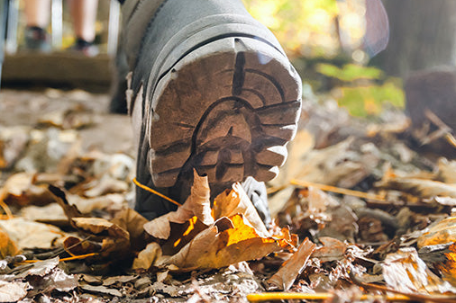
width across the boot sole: 99 mm.
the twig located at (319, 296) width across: 3 mm.
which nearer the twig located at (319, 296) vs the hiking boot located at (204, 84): The twig.
